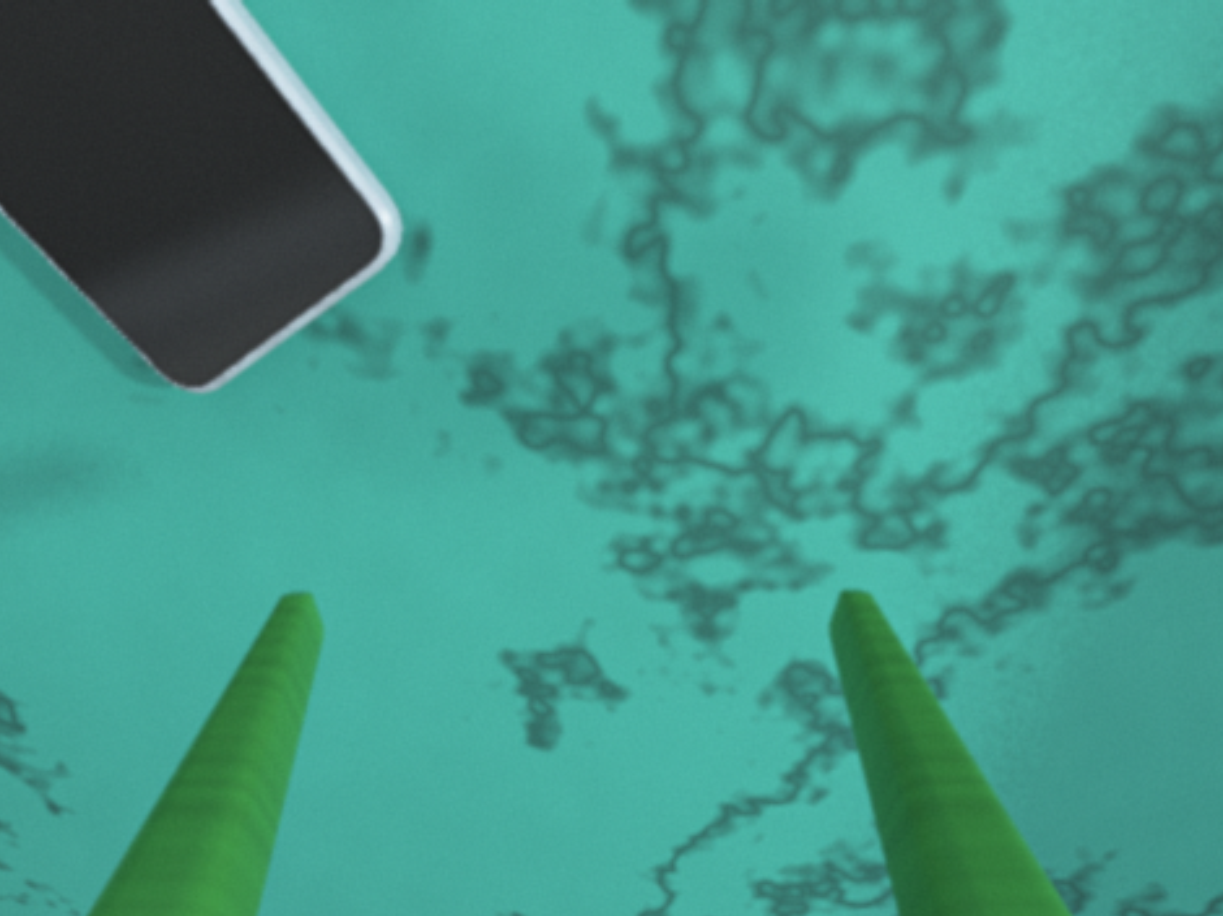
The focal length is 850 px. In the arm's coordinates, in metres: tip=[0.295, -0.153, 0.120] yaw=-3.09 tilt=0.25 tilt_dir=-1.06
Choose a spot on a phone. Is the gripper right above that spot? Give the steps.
Phone: pixel (141, 160)
Going straight down, the gripper lands at: (617, 359)
Gap right in the picture ≈ -0.099 m
Gap up in the picture ≈ 0.043 m
Picture right, in the arm's axes = (cos(yaw), sin(yaw)) = (cos(-3.09), sin(-3.09)) = (-0.999, -0.052)
Picture up, in the arm's axes = (-sin(yaw), cos(yaw)) = (0.052, -0.999)
Move = gap right × picture right + gap up × picture up = -0.099 × (-0.999, -0.052) + 0.043 × (0.052, -0.999) = (0.101, -0.038) m
Goal = tip + move = (0.295, -0.153) + (0.101, -0.038) = (0.396, -0.191) m
Length of the move = √(0.101² + (-0.038)²) = 0.108 m
Lined up (within 0.02 m)? 0.108 ≥ 0.02, so no
